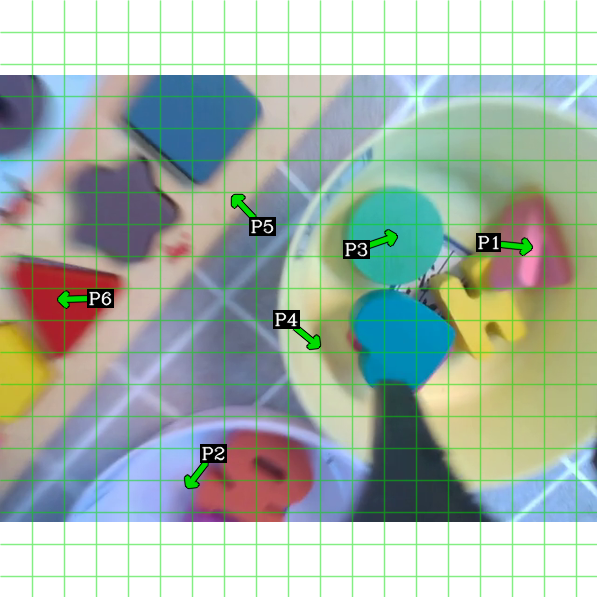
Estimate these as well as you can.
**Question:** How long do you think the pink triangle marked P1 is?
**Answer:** about 3.1 centimeters

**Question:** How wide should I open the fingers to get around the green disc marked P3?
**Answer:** about 3.4 centimeters

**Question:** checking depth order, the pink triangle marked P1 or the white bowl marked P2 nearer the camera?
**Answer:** the pink triangle

